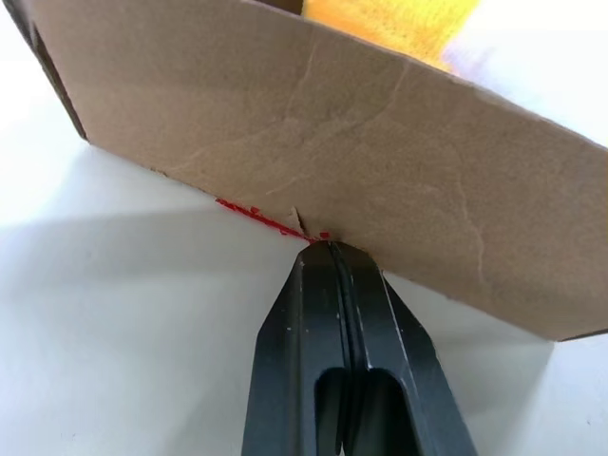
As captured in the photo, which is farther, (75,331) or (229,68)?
(75,331)

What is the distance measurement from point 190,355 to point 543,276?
0.082 metres

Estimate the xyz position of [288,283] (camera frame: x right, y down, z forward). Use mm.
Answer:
(-3, 11, 73)

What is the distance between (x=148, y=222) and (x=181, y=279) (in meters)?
0.019

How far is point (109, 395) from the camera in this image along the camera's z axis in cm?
8.4

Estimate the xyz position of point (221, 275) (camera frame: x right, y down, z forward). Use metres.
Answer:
(-0.021, 0.012, 0.097)

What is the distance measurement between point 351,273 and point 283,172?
2.5cm

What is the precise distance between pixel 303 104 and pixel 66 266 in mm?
75

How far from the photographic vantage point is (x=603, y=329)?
0.093m

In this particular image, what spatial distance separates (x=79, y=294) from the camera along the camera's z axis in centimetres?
9.2

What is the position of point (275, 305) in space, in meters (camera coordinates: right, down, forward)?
(-0.005, 0.014, 0.069)

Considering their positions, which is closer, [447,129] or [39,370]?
[447,129]

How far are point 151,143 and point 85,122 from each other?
0.020 m

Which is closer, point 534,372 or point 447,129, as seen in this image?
point 447,129

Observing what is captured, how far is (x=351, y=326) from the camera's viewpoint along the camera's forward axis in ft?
0.207

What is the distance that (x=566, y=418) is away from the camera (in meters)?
0.099

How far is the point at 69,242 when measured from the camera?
97 mm

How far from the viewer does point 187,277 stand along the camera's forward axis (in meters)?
0.096

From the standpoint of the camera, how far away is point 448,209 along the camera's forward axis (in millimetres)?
72

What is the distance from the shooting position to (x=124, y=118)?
0.084 meters
